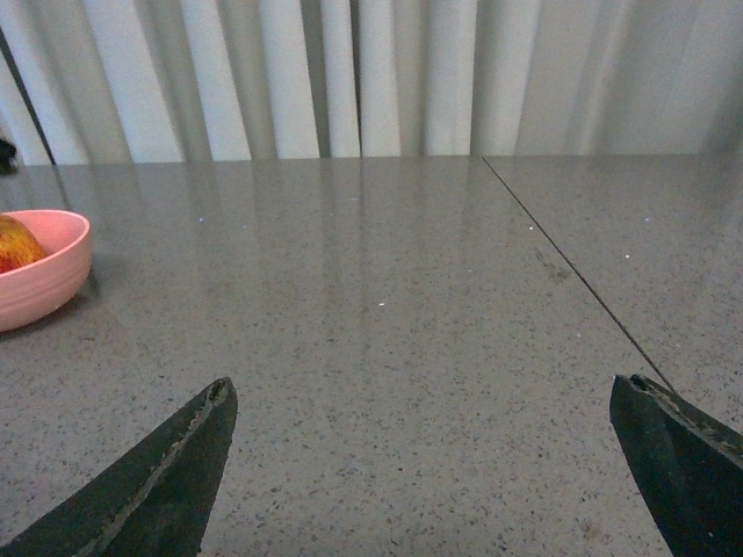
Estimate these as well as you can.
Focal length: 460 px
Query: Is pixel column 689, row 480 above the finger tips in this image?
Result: No.
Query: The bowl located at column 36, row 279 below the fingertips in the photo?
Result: No.
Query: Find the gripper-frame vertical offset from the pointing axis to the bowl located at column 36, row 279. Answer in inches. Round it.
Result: The up/down move of the end effector in its own frame that lines it up with the bowl located at column 36, row 279 is 3 inches down.
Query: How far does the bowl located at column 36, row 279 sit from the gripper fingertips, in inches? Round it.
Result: The Euclidean distance from the gripper fingertips to the bowl located at column 36, row 279 is 12 inches.
